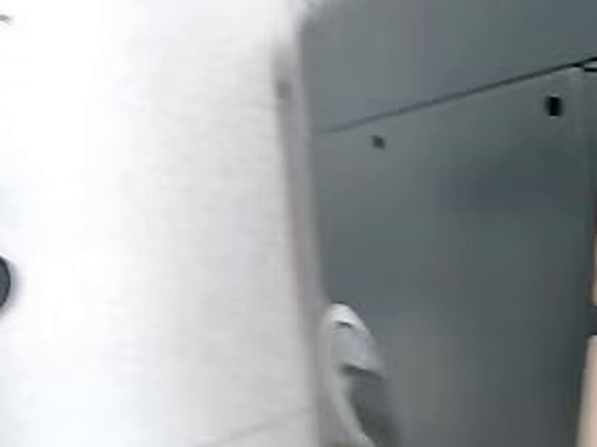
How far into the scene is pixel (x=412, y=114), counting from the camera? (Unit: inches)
around 16.9 inches
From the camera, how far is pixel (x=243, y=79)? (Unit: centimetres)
around 68.0 centimetres
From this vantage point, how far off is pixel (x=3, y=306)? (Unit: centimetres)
around 60.8 centimetres
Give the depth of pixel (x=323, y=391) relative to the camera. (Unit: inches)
around 25.2 inches
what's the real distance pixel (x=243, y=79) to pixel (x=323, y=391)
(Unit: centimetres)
around 31.4 centimetres
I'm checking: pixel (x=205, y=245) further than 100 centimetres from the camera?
nope
